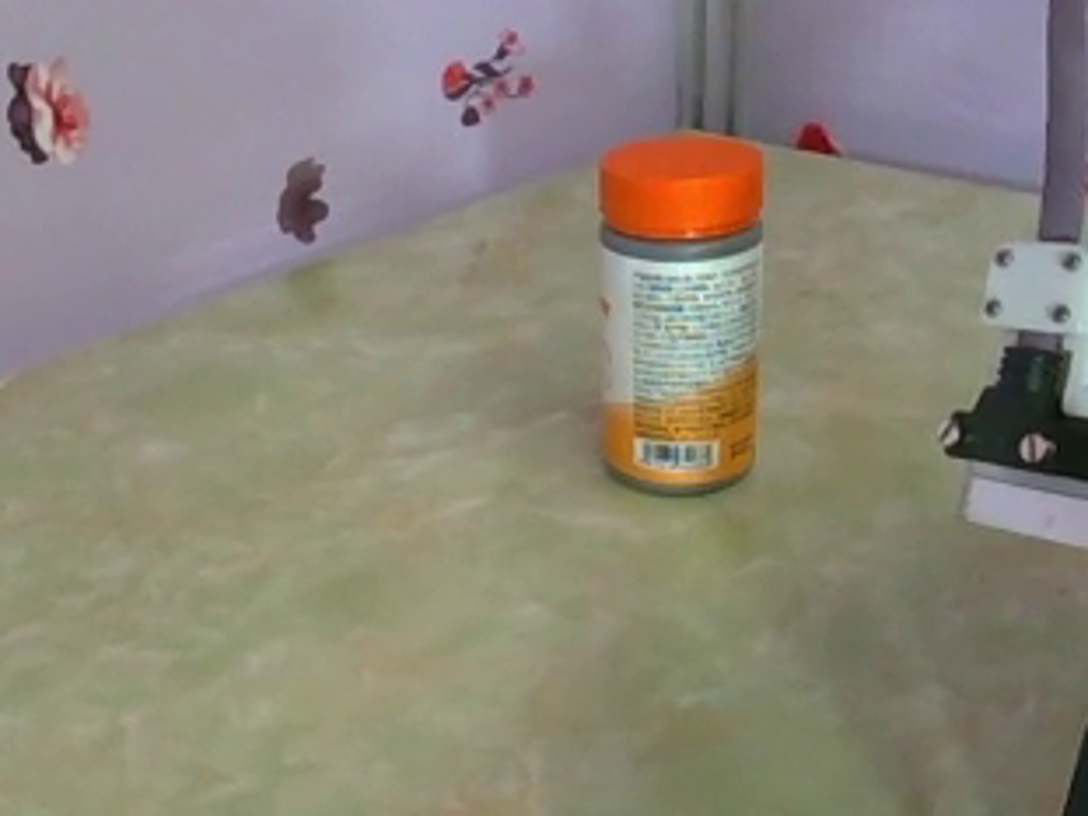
Before I do anything, I need to know how wide the bottle at (680, 201) is.
A. 1.9 in
B. 1.3 in
C. 0.9 in
D. 0.6 in
Answer: A. 1.9 in
How long does the bottle at (680, 201) measure from end to end?
A. 4.5 in
B. 2.4 in
C. 8.6 in
Answer: A. 4.5 in
What is the depth value of the bottle at (680, 201)?
A. 16.3 in
B. 7.7 in
Answer: A. 16.3 in
